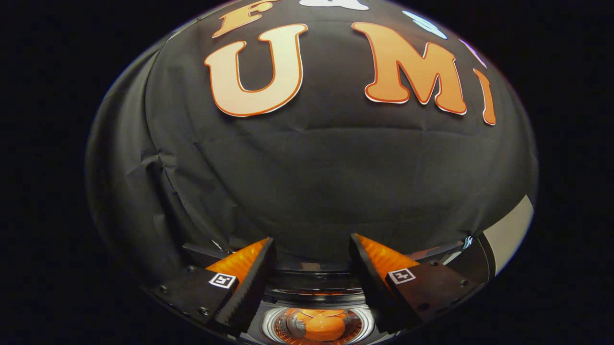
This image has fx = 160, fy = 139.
| depth reading for the point at <317, 162> | 44.5cm |
| the point at <178, 177> depth from viewpoint | 45.4cm |
| closer to viewer the point at <190, 158> vs the point at <276, 108> | the point at <276, 108> |
| the point at <348, 172> z distance from camera | 44.9cm |
